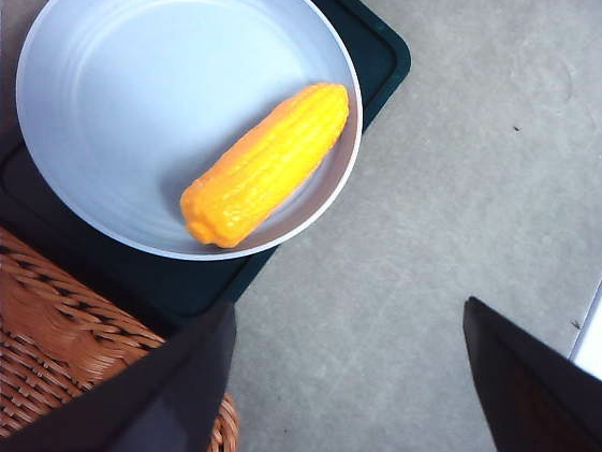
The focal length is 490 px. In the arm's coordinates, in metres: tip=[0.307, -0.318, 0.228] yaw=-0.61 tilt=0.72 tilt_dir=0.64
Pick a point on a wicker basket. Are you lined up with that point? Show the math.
Wicker basket: at (68, 339)
Spot straight below the gripper: (271, 339)
Gap right in the picture ≈ -0.104 m
Gap up in the picture ≈ -0.002 m
Picture right, in the arm's axes = (cos(yaw), sin(yaw)) = (cos(-0.61), sin(-0.61)) = (0.820, -0.573)
Picture up, in the arm's axes = (-sin(yaw), cos(yaw)) = (0.573, 0.820)
Move = gap right × picture right + gap up × picture up = -0.104 × (0.820, -0.573) + (-0.002) × (0.573, 0.820) = (-0.086, 0.058) m
Goal = tip + move = (0.307, -0.318) + (-0.086, 0.058) = (0.221, -0.260) m
Length of the move = √((-0.086)² + 0.058²) = 0.104 m
Lined up (within 0.02 m)? 0.104 ≥ 0.02, so no
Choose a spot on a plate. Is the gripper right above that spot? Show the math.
Plate: at (167, 47)
Spot straight below the gripper: (271, 339)
Gap right in the picture ≈ -0.079 m
Gap up in the picture ≈ 0.185 m
Picture right, in the arm's axes = (cos(yaw), sin(yaw)) = (cos(-0.61), sin(-0.61)) = (0.820, -0.573)
Picture up, in the arm's axes = (-sin(yaw), cos(yaw)) = (0.573, 0.820)
Move = gap right × picture right + gap up × picture up = -0.079 × (0.820, -0.573) + 0.185 × (0.573, 0.820) = (0.041, 0.197) m
Goal = tip + move = (0.307, -0.318) + (0.041, 0.197) = (0.348, -0.121) m
Length of the move = √(0.041² + 0.197²) = 0.201 m
Lined up (within 0.02 m)? 0.201 ≥ 0.02, so no
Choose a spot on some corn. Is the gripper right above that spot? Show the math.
Corn: at (275, 157)
Spot straight below the gripper: (271, 339)
Gap right in the picture ≈ -0.009 m
Gap up in the picture ≈ 0.100 m
Picture right, in the arm's axes = (cos(yaw), sin(yaw)) = (cos(-0.61), sin(-0.61)) = (0.820, -0.573)
Picture up, in the arm's axes = (-sin(yaw), cos(yaw)) = (0.573, 0.820)
Move = gap right × picture right + gap up × picture up = -0.009 × (0.820, -0.573) + 0.100 × (0.573, 0.820) = (0.050, 0.087) m
Goal = tip + move = (0.307, -0.318) + (0.050, 0.087) = (0.357, -0.231) m
Length of the move = √(0.050² + 0.087²) = 0.100 m
Lined up (within 0.02 m)? 0.100 ≥ 0.02, so no
